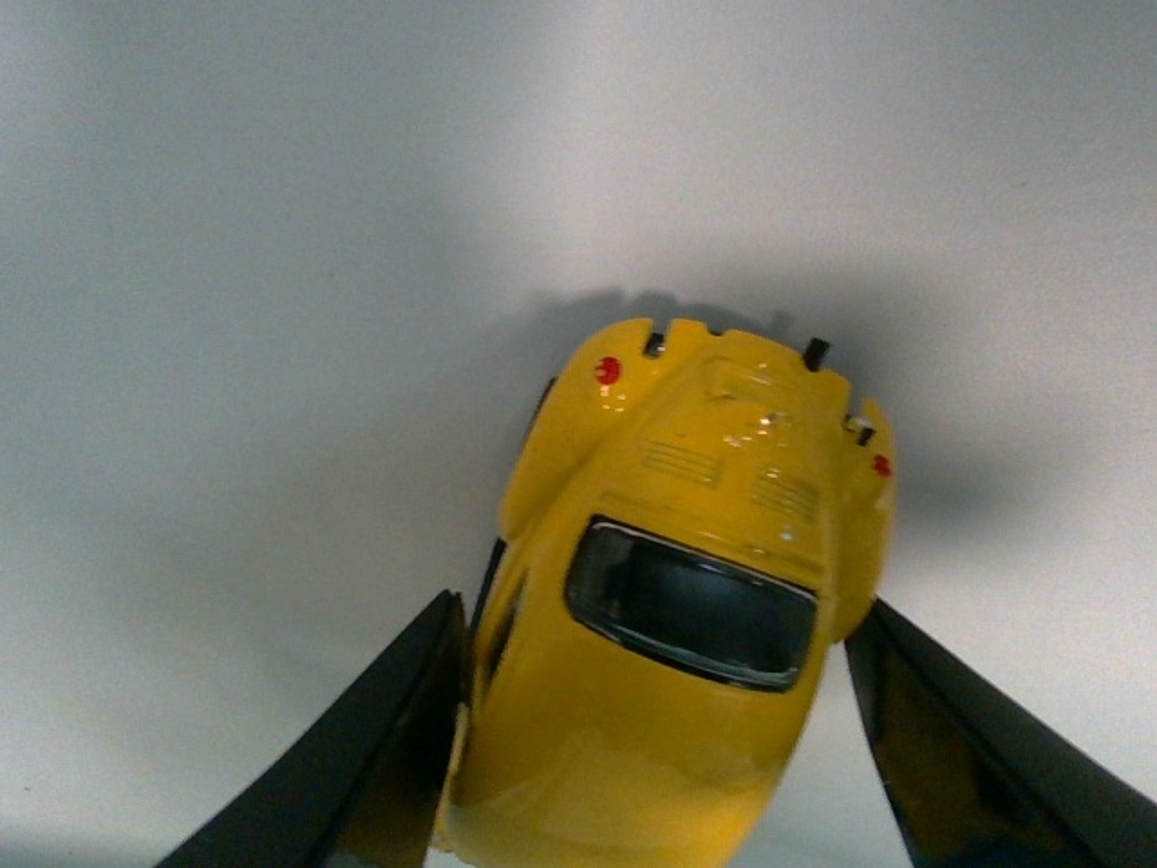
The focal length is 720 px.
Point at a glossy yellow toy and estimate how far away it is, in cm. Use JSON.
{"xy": [696, 599], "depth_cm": 7.5}
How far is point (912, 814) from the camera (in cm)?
8.2
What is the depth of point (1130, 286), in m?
0.090
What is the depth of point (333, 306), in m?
0.102
